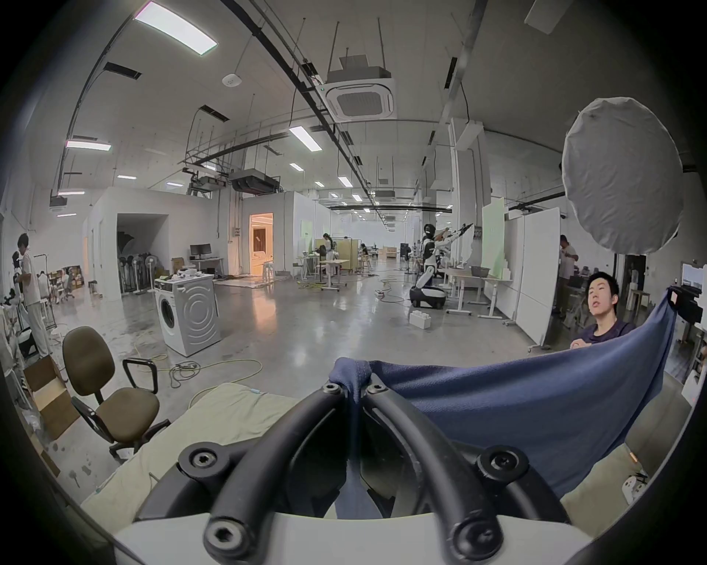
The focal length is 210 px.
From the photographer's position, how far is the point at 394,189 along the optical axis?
6861 mm

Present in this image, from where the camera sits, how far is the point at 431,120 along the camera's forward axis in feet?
14.15

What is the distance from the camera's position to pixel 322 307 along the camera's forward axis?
155.43 inches

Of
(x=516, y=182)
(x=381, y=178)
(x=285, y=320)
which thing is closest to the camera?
(x=285, y=320)

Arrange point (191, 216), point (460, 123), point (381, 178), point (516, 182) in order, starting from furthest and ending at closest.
1. point (381, 178)
2. point (191, 216)
3. point (516, 182)
4. point (460, 123)

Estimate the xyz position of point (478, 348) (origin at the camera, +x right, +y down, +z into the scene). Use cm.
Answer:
(153.9, 79.9, 221.4)

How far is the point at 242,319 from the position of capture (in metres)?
3.12

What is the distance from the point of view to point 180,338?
5.547 ft

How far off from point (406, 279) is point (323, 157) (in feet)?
15.54

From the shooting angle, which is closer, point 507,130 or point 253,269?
point 507,130

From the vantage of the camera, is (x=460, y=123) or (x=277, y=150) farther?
(x=277, y=150)

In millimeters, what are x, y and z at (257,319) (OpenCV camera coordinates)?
(-1577, 597, 3166)

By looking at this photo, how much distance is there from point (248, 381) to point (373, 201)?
21.737 ft

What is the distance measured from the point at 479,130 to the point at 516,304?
10.518 feet

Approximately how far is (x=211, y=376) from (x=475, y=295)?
5177 millimetres

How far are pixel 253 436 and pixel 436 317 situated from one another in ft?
10.81

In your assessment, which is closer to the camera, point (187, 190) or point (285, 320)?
point (285, 320)

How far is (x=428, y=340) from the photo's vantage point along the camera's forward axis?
8.366 feet

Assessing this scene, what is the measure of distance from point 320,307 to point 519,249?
371.7 cm

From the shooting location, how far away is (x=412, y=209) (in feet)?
21.22

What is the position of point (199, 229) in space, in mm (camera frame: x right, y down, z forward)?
(-5224, -1823, 5734)

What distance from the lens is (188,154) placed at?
4296 mm

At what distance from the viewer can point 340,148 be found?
452.2 cm
